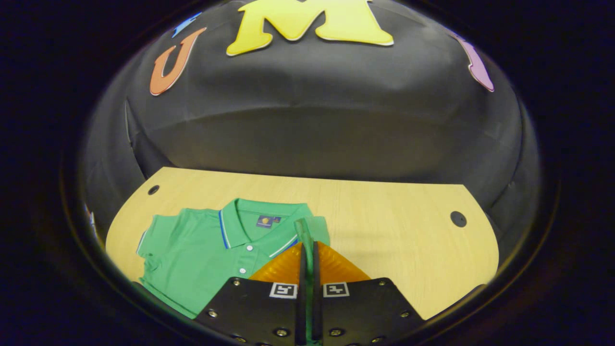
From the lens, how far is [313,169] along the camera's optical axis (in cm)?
37.6

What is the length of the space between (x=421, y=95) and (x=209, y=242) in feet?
1.74

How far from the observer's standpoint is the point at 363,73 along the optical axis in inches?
8.45

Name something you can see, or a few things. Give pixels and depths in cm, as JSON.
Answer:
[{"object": "green shirt", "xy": [202, 250], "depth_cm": 19.0}, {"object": "light wooden table", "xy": [384, 206], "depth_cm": 28.4}]

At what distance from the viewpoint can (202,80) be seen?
237 mm

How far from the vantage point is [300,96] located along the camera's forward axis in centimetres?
26.3

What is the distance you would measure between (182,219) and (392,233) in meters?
0.42

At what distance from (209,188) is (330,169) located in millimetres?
316

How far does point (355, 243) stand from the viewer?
21.9cm

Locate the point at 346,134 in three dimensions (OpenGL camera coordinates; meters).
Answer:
(0.081, 0.102, -0.307)

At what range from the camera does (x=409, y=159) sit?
32.1 centimetres

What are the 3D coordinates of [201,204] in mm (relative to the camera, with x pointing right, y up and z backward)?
(-246, -72, -289)

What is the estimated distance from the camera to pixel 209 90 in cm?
25.5

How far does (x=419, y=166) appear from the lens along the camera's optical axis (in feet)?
1.07

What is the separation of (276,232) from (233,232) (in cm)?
7.5

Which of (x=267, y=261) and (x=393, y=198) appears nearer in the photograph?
(x=267, y=261)

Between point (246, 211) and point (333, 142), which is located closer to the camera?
point (246, 211)

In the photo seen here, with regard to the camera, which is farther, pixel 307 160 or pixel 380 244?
pixel 307 160
